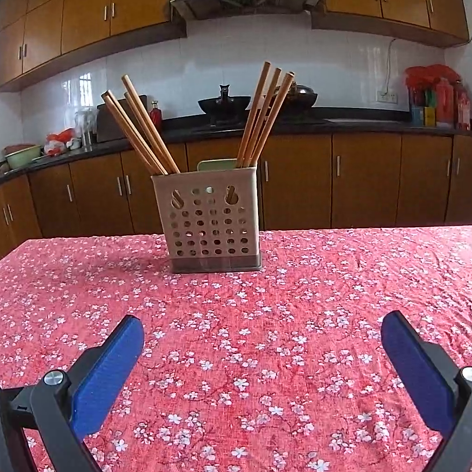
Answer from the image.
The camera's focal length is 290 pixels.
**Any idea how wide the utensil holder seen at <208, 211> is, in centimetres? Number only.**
12.9

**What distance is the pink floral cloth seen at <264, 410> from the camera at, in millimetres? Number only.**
196

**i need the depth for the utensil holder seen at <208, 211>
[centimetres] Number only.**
36.0

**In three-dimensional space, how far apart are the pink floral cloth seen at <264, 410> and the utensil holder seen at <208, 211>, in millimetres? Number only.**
246

